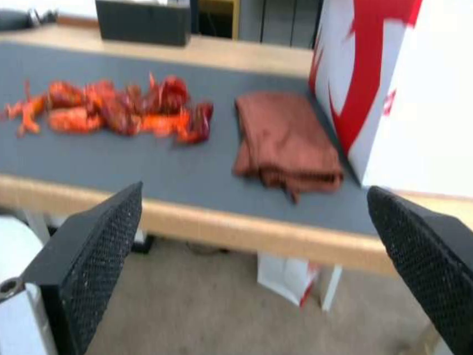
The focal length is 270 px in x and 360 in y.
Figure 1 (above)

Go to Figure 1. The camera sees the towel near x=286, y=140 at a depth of 334 mm.
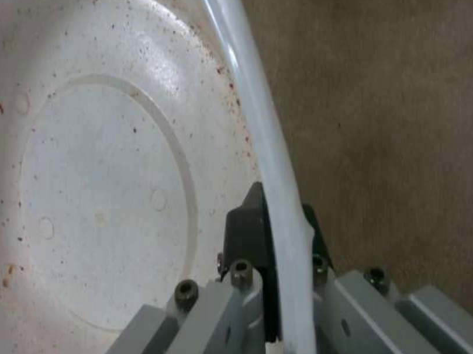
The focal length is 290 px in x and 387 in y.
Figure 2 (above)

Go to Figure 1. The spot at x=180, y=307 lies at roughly 1058 mm from the camera.
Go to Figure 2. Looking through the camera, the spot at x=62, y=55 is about 175 mm away.
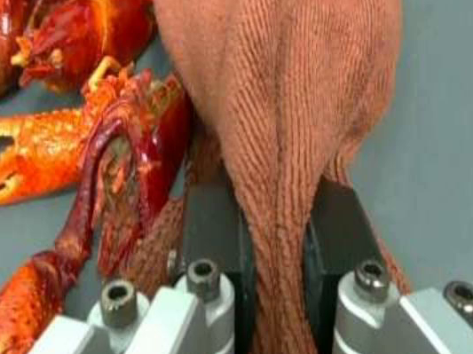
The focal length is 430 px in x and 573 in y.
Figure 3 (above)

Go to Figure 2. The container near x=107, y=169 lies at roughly 180 mm from the camera.
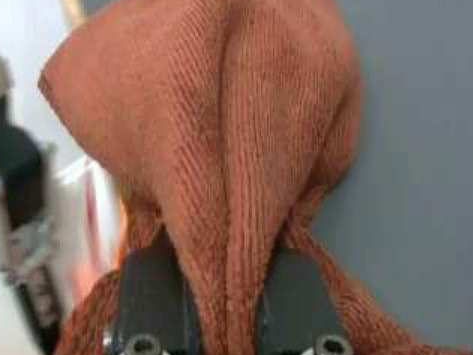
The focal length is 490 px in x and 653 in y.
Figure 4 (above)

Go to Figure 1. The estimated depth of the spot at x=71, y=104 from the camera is 377 mm.
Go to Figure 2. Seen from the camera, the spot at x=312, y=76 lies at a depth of 660 mm.
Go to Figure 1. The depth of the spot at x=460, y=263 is 78 mm.
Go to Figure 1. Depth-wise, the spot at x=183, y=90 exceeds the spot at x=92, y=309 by 317 mm.
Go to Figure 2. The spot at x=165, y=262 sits 180 mm from the camera.
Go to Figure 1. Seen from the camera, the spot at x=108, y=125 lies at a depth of 357 mm.
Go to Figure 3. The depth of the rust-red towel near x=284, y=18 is 126 mm.
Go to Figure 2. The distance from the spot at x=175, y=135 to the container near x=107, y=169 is 48 mm.
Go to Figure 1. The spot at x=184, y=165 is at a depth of 318 mm.
